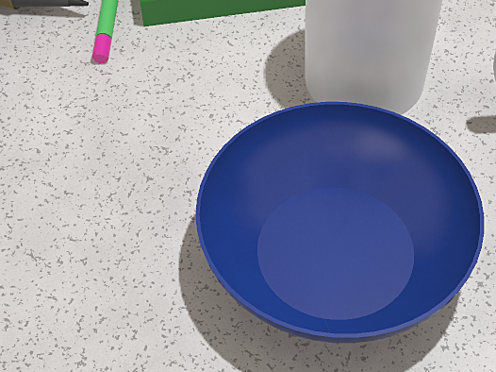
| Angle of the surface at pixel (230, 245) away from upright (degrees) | 44° |
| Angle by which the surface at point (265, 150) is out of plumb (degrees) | 35° |
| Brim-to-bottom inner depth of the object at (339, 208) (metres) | 0.030 meters |
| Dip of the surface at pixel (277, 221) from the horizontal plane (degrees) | 0° |
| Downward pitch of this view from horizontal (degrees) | 53° |
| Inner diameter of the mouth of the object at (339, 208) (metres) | 0.109 meters |
